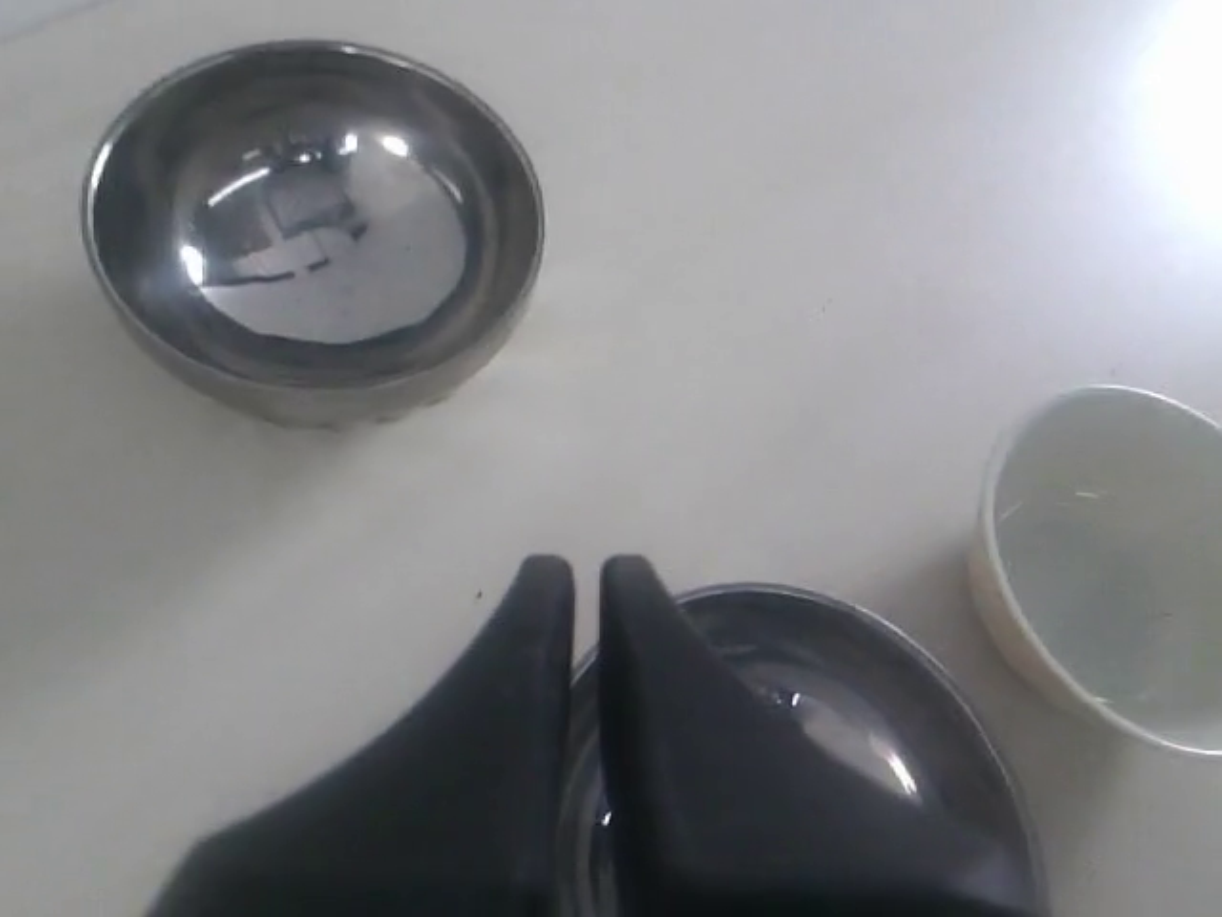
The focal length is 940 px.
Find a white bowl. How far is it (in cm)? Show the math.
Pixel: (1096, 549)
Edge pixels: (1095, 386), (1095, 717)
Size in the image = 717 - 386 = 331 px
Real size ≈ 12.0 cm
Depth = focal length × real size / size in the image = 940 × 12.0 / 331 = 34.1 cm
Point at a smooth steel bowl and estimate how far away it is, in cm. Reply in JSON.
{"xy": [312, 214], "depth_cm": 36.2}
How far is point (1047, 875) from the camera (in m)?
0.310
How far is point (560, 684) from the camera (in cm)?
8.7
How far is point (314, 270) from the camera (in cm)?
34.8
